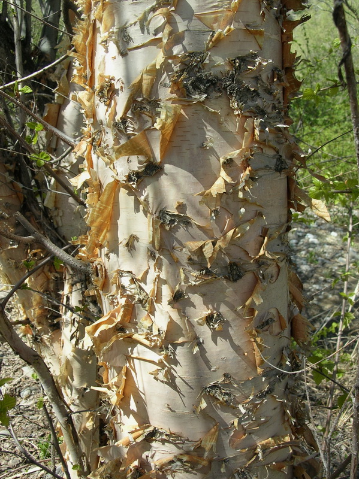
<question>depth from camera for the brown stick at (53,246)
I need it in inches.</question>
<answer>About 34.3 in from the camera.</answer>
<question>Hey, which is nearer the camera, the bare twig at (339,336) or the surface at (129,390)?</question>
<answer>The surface at (129,390), I think.</answer>
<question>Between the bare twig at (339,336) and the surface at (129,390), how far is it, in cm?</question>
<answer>Approximately 50.5 cm.</answer>
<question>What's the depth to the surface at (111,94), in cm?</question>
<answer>I'd estimate 70.2 cm.</answer>
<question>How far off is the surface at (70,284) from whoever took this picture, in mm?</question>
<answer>Depth: 1019 mm.</answer>
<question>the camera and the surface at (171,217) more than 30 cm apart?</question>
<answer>yes</answer>
